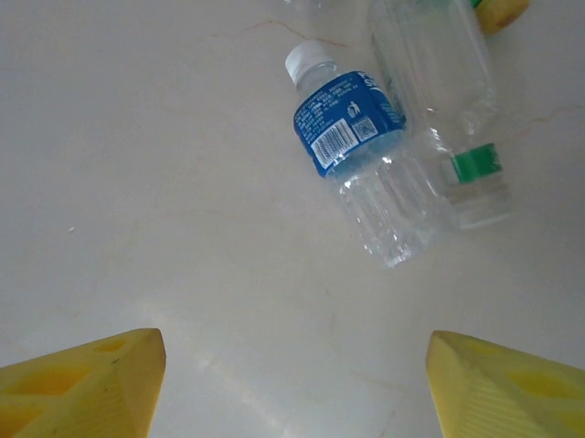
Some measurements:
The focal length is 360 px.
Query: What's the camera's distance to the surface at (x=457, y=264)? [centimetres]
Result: around 25.6 cm
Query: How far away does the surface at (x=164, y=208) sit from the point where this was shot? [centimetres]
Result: around 29.5 cm
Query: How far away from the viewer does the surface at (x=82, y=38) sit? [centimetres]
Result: around 32.3 cm
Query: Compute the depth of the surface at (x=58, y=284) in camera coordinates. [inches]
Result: around 12.0 in
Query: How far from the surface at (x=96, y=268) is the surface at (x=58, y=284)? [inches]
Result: around 1.5 in
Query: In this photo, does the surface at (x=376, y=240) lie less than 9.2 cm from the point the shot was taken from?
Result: nope
